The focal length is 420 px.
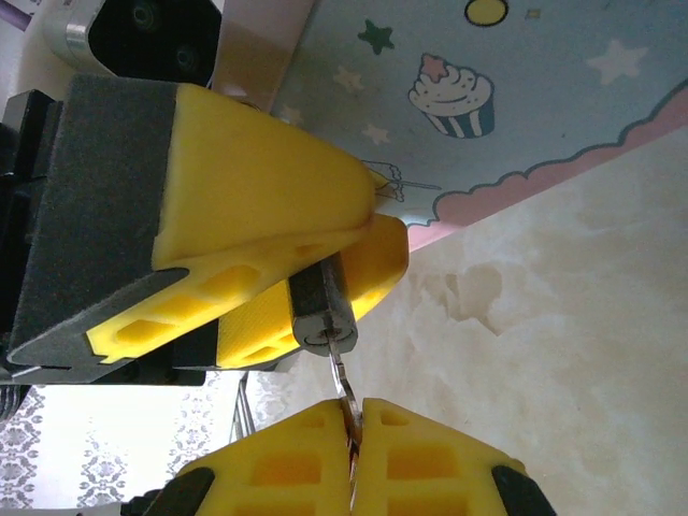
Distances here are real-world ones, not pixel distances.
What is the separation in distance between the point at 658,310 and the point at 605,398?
0.097 feet

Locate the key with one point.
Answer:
(343, 378)

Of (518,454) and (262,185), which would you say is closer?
(262,185)

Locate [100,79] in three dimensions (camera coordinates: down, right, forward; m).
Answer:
(-0.037, -0.049, 0.084)

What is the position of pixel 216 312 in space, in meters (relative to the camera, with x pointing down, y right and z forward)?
(0.010, -0.026, 0.086)

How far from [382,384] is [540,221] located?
0.140 m

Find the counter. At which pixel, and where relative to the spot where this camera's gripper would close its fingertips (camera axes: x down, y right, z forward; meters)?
(559, 324), offset (-0.015, 0.071, 0.046)

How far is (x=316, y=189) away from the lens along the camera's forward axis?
0.079 m

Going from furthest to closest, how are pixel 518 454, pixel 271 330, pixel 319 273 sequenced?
pixel 518 454, pixel 271 330, pixel 319 273

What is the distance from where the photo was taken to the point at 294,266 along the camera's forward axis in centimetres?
8.2

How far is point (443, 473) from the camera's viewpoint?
0.068 meters

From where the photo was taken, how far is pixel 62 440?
26.46 inches

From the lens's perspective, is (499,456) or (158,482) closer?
(499,456)

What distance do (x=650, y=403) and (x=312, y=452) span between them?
95mm

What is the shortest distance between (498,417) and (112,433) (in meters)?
0.737

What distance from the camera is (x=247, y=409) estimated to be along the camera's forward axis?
64.5 centimetres

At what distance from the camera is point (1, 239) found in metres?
0.092

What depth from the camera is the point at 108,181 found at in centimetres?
7.6

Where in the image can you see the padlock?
(319, 306)

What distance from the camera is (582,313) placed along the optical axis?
132 mm

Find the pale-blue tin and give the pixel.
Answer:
[516, 97]
